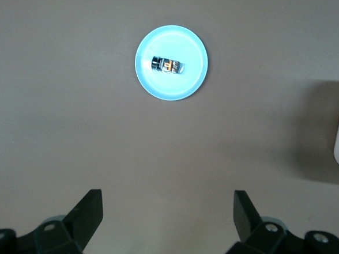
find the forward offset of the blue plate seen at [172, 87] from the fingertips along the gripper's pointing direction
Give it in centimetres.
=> Approx. 42.7 cm
